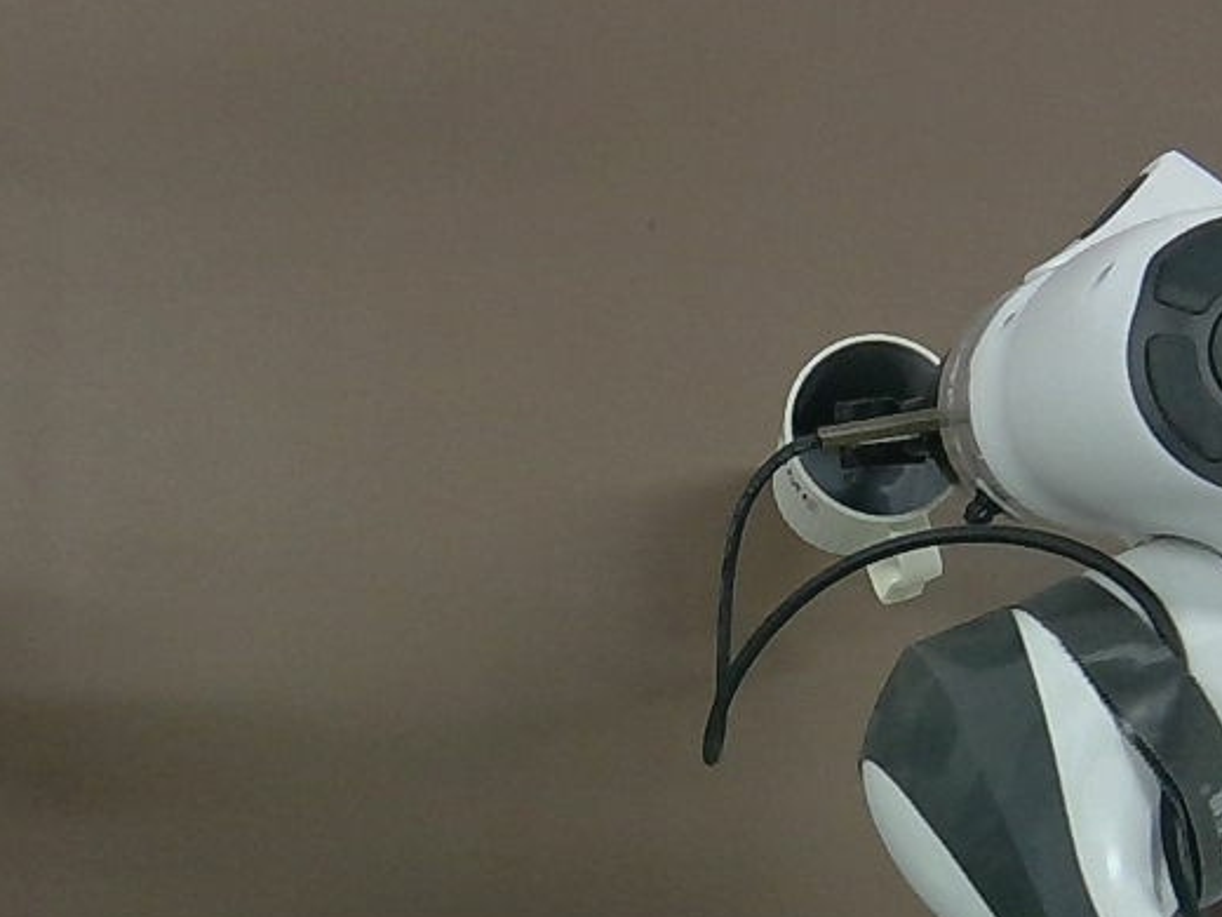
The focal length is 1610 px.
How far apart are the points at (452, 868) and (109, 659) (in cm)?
21.3
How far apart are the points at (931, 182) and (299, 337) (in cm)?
35.5
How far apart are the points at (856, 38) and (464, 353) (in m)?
0.277
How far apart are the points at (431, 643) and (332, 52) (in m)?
0.331
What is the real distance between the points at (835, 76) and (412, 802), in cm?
45.7
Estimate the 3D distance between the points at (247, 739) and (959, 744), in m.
0.513
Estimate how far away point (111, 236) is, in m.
0.879
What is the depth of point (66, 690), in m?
0.849
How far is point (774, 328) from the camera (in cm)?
87.5
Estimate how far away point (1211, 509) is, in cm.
40.1
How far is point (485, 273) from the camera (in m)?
0.877
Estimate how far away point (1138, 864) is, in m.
0.417
